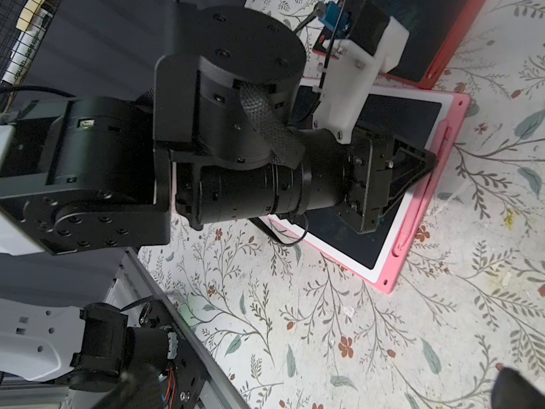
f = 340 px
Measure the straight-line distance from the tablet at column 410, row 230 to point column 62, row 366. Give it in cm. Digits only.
39.2
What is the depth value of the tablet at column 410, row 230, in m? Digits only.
0.299
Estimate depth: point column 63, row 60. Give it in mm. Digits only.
642
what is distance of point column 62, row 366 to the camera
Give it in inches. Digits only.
16.5
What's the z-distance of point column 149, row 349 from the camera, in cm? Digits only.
51.2
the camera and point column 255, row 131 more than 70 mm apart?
yes
